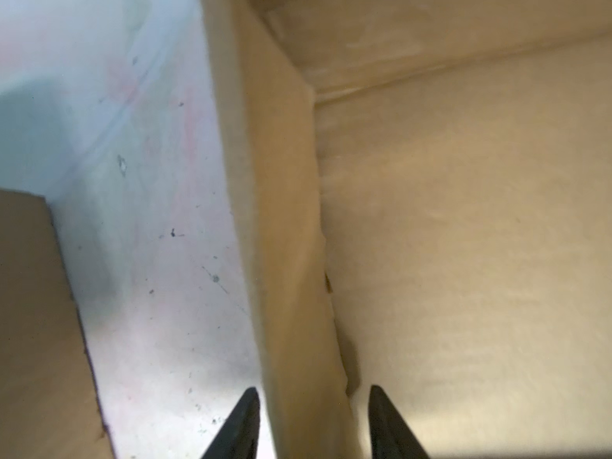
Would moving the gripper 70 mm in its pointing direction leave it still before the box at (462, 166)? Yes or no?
no
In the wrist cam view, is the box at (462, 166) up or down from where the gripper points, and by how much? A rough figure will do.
up 69 mm
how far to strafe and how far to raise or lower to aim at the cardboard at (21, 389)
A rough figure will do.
left 107 mm, up 0 mm
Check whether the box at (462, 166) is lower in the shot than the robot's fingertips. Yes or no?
no
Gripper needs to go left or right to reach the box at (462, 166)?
right
